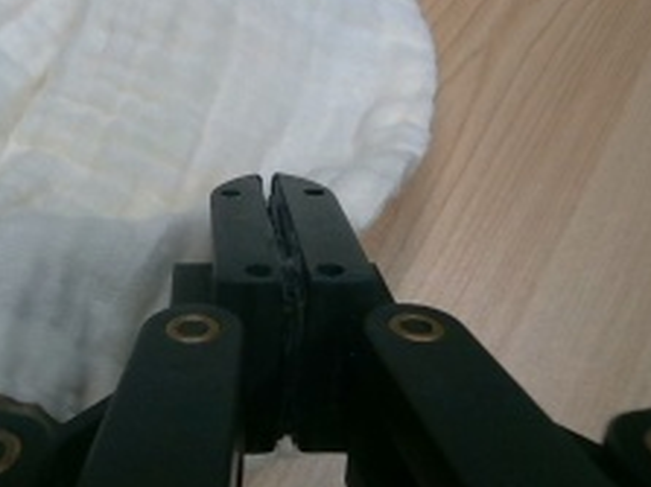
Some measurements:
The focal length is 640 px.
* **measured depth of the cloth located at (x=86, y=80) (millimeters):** 134
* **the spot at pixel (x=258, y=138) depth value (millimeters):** 139
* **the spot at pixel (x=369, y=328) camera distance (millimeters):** 75
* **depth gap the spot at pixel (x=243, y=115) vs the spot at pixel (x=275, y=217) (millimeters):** 38
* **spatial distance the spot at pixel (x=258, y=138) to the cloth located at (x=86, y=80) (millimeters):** 41
